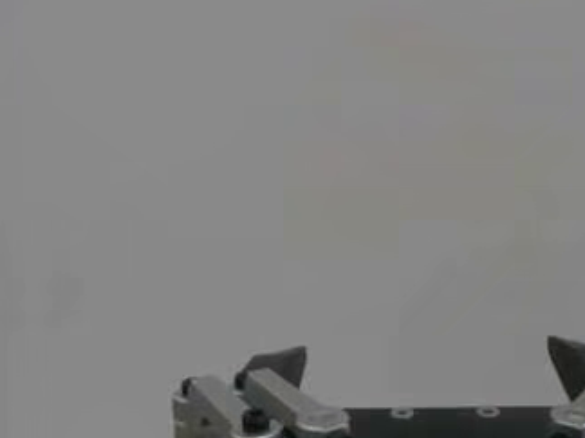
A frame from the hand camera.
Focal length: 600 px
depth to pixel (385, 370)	44.5 cm
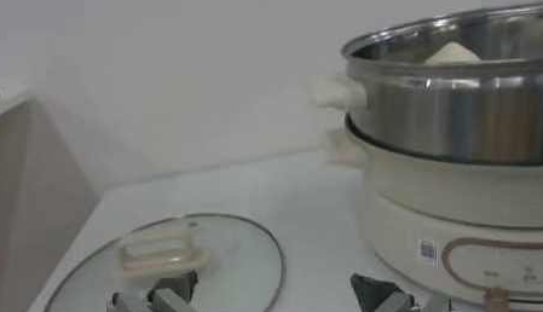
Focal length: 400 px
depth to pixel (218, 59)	68.2 cm
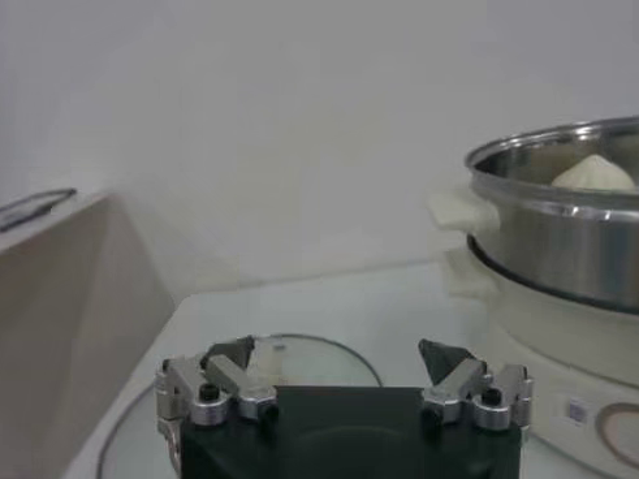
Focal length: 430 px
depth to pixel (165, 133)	65.6 cm
